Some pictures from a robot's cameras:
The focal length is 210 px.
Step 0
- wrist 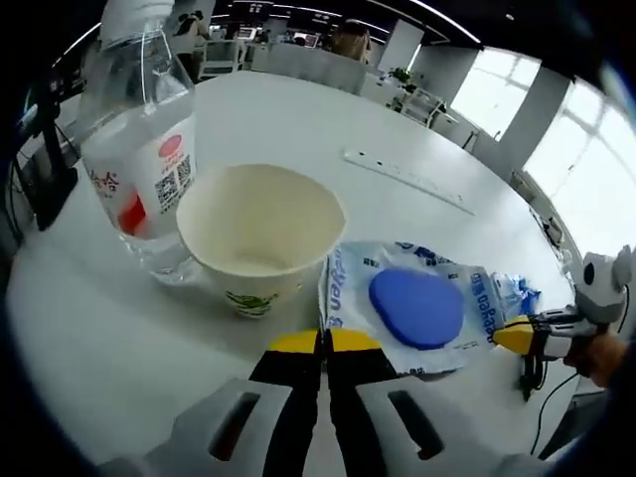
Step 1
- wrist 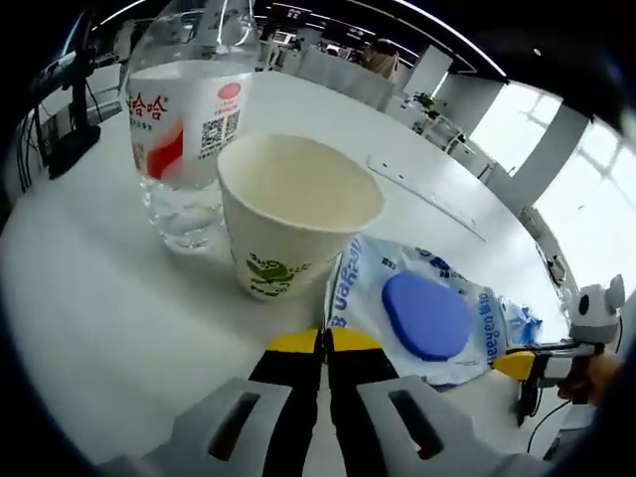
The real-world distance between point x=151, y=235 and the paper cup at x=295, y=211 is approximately 11.1 centimetres.
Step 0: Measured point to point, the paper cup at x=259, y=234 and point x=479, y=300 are 22.9 centimetres apart.
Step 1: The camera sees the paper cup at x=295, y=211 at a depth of 12.2 centimetres.
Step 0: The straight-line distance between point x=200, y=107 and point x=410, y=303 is 47.1 centimetres.
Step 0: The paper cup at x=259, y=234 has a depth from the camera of 13.2 centimetres.
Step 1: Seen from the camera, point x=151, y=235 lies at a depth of 11.6 centimetres.
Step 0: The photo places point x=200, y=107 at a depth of 30.8 centimetres.
